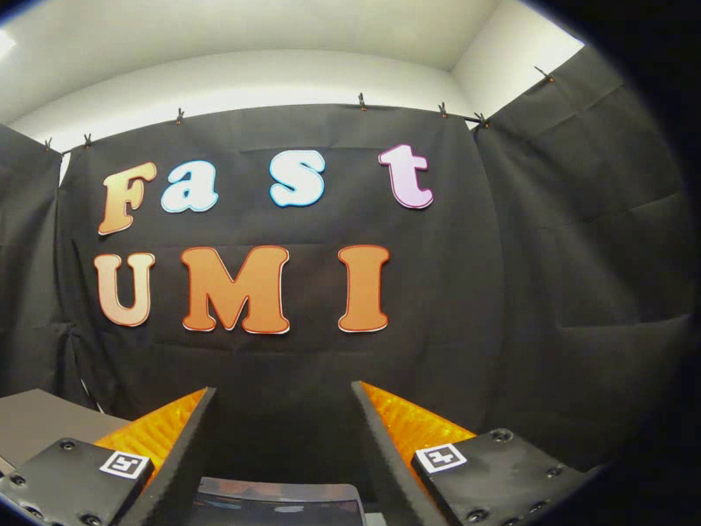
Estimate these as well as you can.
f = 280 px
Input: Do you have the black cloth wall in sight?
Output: Yes
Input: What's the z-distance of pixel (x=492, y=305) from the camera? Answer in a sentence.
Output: It's 37.8 inches away.
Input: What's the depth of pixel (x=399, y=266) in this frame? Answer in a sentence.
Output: I'd say 37.2 inches.
